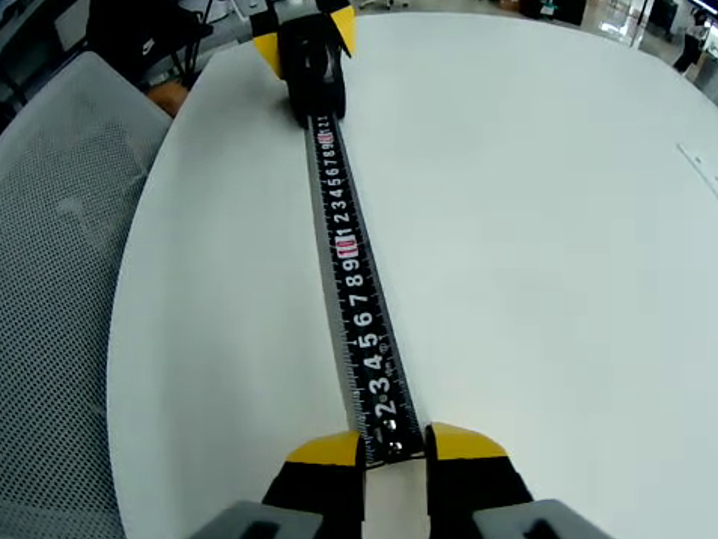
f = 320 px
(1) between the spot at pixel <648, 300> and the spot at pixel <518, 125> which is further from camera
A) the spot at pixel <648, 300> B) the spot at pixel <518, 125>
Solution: B) the spot at pixel <518, 125>
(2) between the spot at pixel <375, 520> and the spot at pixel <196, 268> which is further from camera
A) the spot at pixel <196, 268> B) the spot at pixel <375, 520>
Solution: A) the spot at pixel <196, 268>
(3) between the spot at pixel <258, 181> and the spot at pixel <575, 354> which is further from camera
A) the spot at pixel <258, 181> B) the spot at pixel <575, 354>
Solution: A) the spot at pixel <258, 181>
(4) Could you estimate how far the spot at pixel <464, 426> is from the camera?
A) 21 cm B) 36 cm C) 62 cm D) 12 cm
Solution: D) 12 cm
